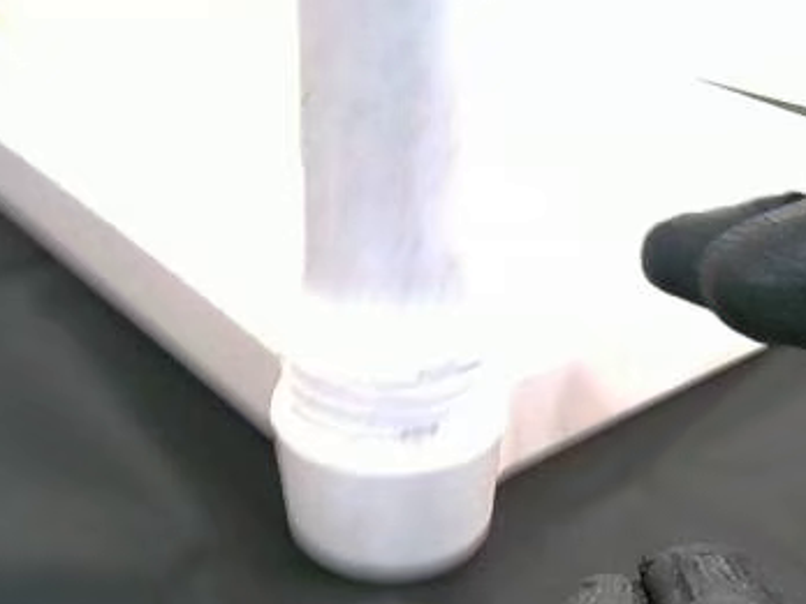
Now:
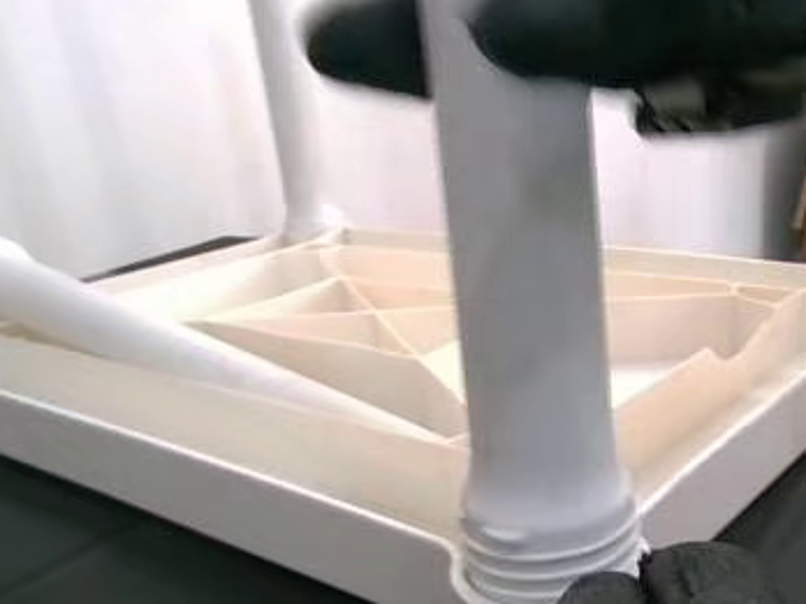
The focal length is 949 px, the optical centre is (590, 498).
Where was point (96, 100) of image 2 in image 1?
out of view
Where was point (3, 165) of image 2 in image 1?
out of view
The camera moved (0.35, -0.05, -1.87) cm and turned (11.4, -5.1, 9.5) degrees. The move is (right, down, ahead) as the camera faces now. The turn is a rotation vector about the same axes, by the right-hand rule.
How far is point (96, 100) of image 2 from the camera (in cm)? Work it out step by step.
In image 1: out of view, so can't triangulate
Depth ≈ 70.3 cm
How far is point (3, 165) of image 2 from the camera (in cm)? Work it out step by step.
In image 1: out of view, so can't triangulate
Depth ≈ 66.0 cm
